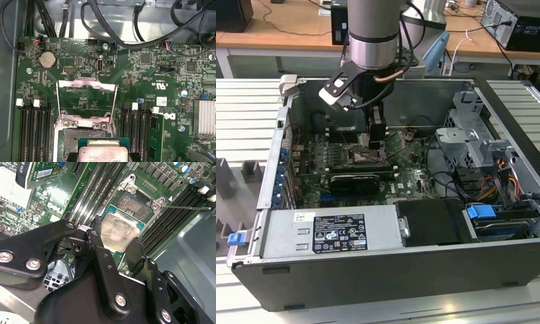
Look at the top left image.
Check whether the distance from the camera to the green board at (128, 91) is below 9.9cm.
No
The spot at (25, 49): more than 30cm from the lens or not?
No
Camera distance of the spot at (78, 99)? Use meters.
0.221m
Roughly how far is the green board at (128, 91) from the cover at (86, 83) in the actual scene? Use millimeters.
54mm
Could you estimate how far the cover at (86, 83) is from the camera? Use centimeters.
22.2cm
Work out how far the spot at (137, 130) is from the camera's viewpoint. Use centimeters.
22.0cm
